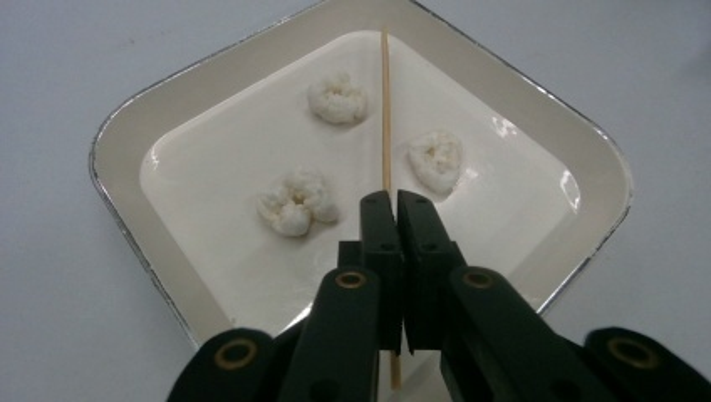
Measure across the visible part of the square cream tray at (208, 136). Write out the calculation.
Actual size ≈ 17.9 cm
Edge pixels: (98, 187), (610, 139)
Size in the image = √((610 − 98)² + (187 − 139)²) = 514 px
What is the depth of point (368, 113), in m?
0.157
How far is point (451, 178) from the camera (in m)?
0.134
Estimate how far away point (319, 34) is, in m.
0.171
